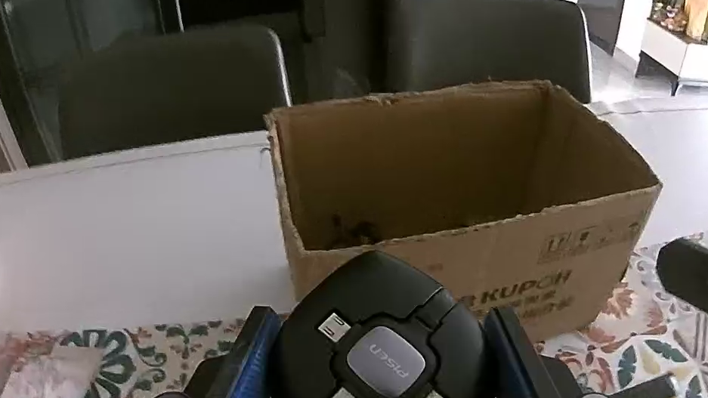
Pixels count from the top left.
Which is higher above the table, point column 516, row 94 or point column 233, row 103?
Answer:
point column 516, row 94
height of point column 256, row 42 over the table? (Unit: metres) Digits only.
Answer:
0.096
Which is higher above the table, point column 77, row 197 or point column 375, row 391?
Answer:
point column 375, row 391
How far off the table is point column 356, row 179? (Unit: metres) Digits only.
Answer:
0.087
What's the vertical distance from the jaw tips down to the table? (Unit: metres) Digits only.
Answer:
0.199
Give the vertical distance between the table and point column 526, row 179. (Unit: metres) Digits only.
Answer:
0.054
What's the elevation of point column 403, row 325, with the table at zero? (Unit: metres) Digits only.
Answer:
0.221
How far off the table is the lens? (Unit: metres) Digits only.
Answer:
0.309
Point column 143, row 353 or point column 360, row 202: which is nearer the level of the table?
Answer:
point column 143, row 353
